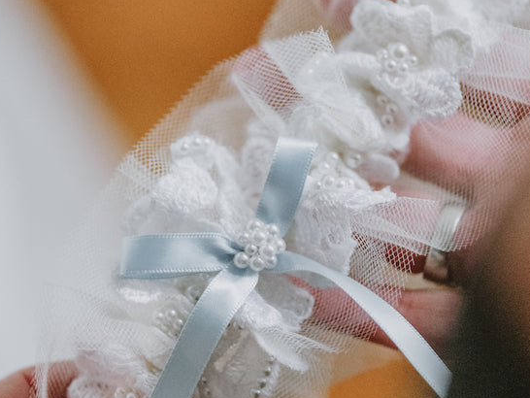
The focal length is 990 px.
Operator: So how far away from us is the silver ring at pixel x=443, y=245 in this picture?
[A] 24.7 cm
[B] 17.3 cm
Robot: A
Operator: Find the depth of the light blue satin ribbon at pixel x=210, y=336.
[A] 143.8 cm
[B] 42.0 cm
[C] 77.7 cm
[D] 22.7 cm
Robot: D
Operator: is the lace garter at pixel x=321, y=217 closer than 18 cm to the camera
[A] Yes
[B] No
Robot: B
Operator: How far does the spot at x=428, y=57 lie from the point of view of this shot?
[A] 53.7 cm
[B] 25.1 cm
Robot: B
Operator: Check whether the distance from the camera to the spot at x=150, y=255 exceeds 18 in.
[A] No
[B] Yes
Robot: A
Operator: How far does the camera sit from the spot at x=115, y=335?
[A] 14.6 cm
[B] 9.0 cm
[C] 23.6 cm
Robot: C
